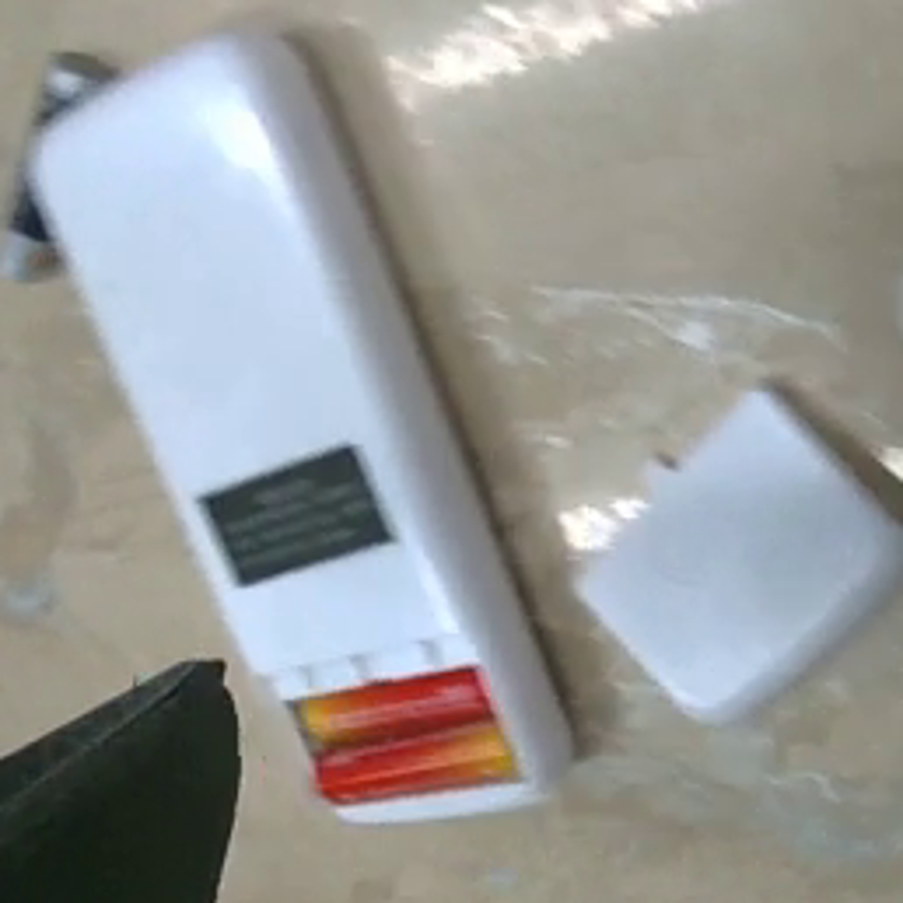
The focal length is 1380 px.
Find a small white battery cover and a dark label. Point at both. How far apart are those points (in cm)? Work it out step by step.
Small white battery cover: at (761, 554), depth: about 20.4 cm
Dark label: at (309, 512), depth: about 22.3 cm
Offset across the image: about 7.2 cm
Depth offset = 22.3 - 20.4 = 1.9 cm
Distance = sqrt(offset across the image^2 + depth offset^2) = sqrt(7.2^2 + 1.9^2) = 7.4 cm
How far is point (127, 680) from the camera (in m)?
0.285
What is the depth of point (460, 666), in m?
0.225
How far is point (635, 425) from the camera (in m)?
0.213
